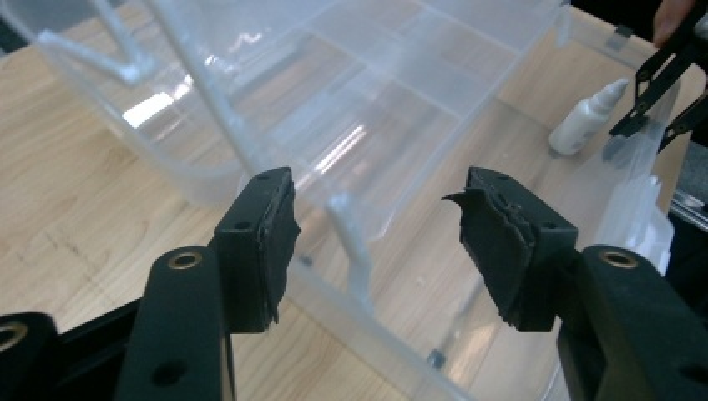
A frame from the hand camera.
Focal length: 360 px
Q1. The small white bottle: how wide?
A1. about 29 mm

